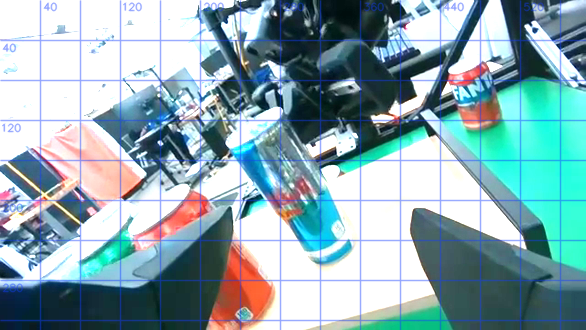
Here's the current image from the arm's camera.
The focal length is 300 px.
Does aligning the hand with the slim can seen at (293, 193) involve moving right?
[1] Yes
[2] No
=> [2]
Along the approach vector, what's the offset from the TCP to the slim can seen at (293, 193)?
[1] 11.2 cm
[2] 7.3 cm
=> [1]
